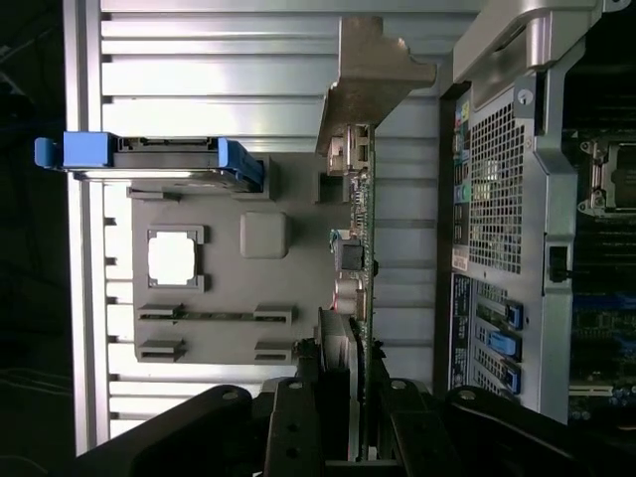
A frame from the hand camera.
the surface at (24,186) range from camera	50 inches
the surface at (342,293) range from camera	6 inches
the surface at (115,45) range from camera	15 inches
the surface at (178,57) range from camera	15 inches
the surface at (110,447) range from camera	3 inches
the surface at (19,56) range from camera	49 inches
